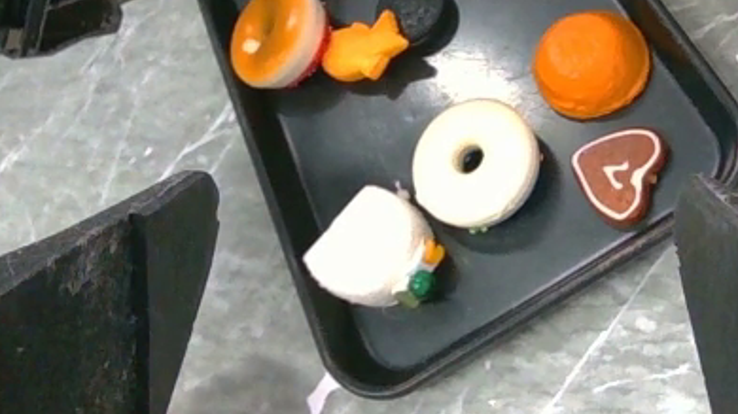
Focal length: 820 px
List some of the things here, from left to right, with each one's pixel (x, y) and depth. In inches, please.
white donut: [477, 161], 17.0 in
orange bun: [585, 67], 16.6 in
heart-shaped chocolate: [617, 172], 16.1 in

